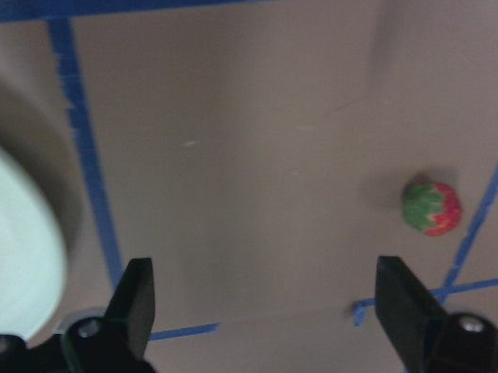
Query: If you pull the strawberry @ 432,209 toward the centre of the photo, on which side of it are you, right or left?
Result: left
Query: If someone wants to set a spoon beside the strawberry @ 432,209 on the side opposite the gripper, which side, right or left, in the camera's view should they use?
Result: right
